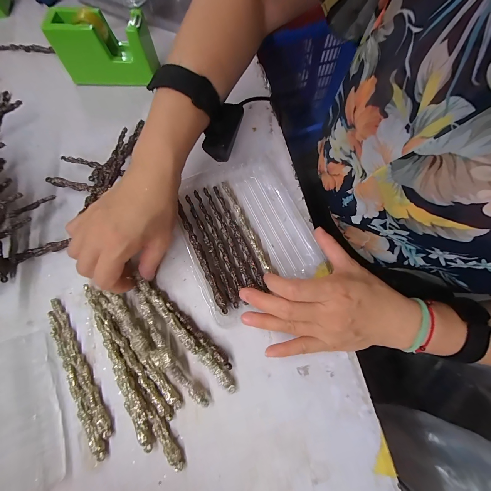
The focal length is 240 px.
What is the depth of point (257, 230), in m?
0.288
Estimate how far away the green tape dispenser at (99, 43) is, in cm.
36.1
